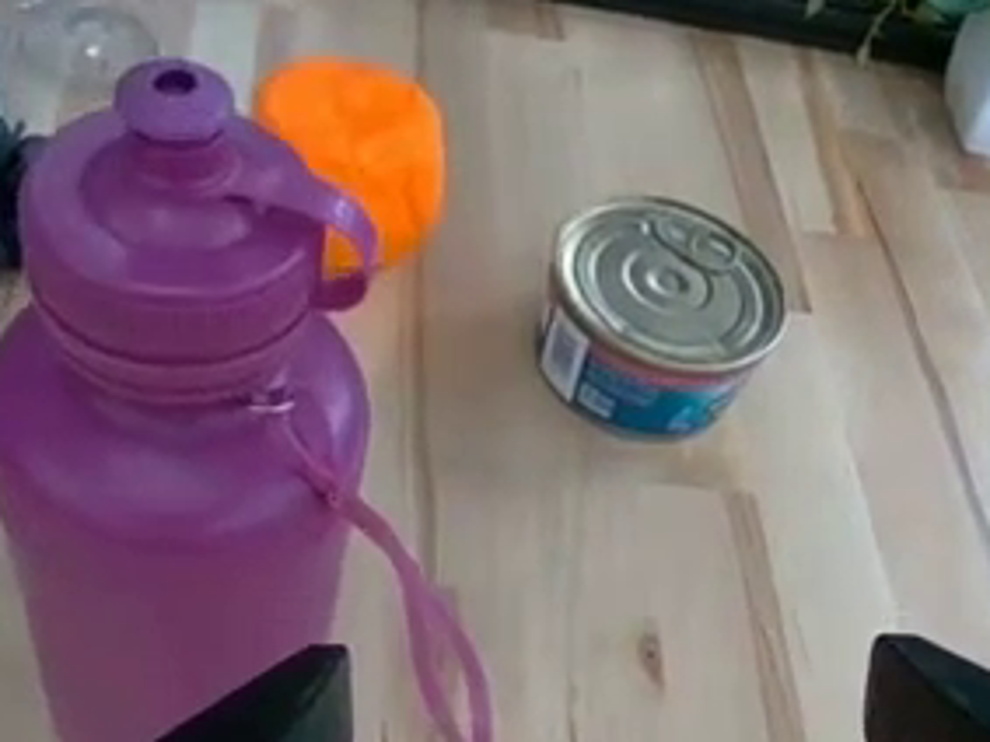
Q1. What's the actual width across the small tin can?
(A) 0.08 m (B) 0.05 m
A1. (A) 0.08 m

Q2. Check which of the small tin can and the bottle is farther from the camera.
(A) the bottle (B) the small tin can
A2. (B) the small tin can

